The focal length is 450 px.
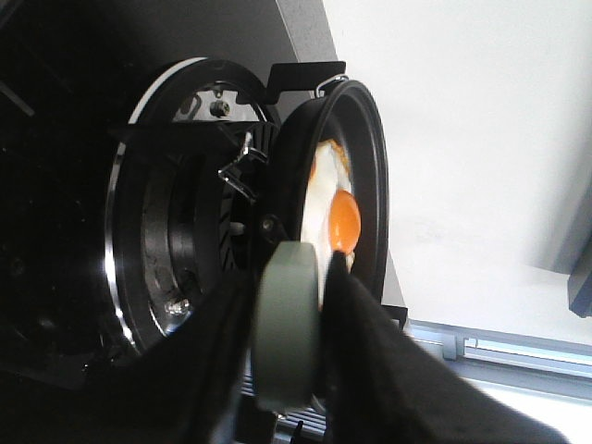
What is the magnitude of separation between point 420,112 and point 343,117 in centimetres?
31.6

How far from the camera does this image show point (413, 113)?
549 millimetres

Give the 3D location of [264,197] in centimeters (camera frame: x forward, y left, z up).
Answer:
(18.0, 1.3, 0.2)

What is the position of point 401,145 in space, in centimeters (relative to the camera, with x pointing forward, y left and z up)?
(60.6, -14.0, 7.4)

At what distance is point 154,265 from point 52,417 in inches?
6.07

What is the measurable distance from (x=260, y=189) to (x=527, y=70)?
1.263ft

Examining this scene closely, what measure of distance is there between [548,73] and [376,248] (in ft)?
0.934

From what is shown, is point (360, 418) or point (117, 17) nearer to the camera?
point (360, 418)

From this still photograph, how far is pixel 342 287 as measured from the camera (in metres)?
0.106

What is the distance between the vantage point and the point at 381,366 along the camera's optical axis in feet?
0.242

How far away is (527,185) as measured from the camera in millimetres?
614

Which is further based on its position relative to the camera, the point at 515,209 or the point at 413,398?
the point at 515,209

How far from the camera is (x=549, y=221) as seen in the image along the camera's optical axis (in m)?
0.675

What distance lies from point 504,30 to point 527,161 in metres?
0.209

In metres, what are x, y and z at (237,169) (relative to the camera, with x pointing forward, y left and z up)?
(0.184, 0.024, 0.013)

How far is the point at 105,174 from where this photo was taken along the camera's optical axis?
19.4cm

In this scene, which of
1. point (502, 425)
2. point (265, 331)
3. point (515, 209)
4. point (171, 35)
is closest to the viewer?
point (502, 425)

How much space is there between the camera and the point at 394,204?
0.741m

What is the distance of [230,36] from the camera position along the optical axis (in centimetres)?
28.4

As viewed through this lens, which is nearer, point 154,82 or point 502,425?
point 502,425

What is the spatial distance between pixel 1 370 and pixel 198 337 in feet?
0.385

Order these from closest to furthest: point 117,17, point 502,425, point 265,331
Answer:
point 502,425, point 265,331, point 117,17

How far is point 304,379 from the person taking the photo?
96mm
